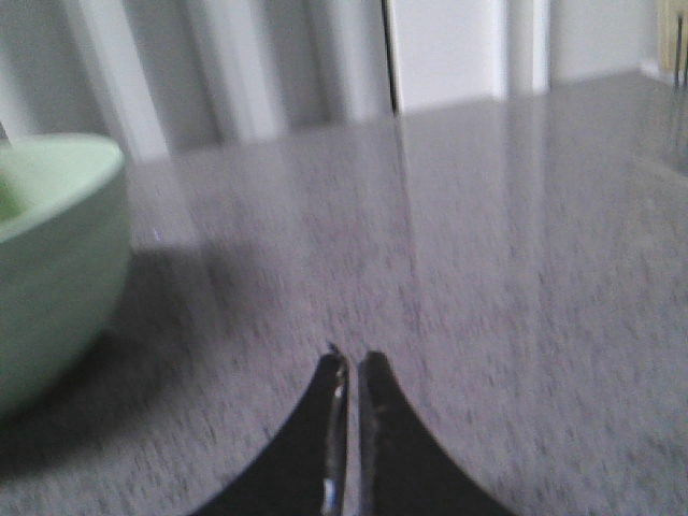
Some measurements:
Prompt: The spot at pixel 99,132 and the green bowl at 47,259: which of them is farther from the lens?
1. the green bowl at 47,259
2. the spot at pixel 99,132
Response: 2

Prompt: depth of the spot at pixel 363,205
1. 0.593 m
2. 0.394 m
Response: 2

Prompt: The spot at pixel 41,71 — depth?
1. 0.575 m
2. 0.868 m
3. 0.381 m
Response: 1

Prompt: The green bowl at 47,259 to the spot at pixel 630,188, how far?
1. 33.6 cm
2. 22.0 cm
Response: 1

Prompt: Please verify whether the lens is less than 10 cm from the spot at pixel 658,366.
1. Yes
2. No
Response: 2

